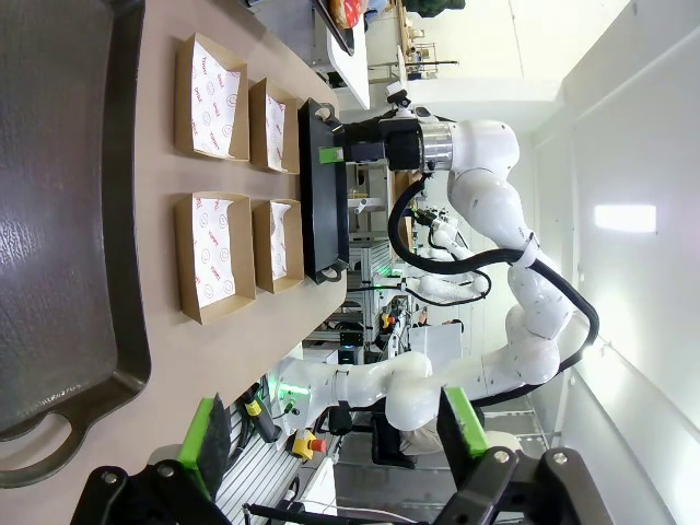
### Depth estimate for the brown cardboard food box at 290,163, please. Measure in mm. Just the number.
733

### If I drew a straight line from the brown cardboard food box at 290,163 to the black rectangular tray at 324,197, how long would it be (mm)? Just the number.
165

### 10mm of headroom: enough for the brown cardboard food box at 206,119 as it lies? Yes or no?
No

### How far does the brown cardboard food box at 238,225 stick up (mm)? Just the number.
26

